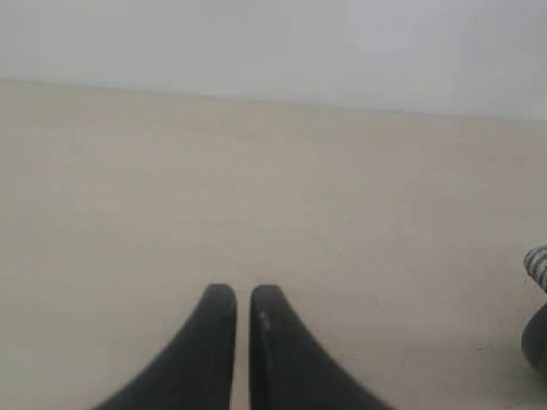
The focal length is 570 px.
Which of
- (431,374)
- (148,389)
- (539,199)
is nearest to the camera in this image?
(148,389)

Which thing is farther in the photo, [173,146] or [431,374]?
[173,146]

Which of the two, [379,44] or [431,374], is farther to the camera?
[379,44]

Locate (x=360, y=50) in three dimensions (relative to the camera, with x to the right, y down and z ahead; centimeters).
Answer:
(9.9, -17.5, 64.7)

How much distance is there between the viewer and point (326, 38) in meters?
0.640

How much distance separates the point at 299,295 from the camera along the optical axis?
40.0cm

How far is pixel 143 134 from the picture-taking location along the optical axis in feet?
1.956

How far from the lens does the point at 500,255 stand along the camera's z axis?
46.0 centimetres

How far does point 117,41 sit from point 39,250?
1.056ft

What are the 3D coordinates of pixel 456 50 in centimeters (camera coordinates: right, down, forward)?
(20.3, -17.3, 64.5)

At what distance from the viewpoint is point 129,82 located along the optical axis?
686mm

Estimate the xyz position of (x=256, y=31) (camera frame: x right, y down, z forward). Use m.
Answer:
(-0.019, -0.195, 0.639)

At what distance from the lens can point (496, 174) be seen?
1.888ft

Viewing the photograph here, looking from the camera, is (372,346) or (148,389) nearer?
(148,389)

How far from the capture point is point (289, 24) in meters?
0.633

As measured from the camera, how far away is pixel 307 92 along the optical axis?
0.682m

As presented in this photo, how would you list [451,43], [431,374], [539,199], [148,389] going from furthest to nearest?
1. [451,43]
2. [539,199]
3. [431,374]
4. [148,389]

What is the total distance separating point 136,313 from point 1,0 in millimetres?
450

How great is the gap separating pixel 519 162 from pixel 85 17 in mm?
497

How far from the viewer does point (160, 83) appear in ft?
2.244

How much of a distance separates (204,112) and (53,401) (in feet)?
1.330

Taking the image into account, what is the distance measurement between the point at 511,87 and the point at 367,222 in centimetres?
30.9

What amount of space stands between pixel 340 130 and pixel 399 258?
0.755ft
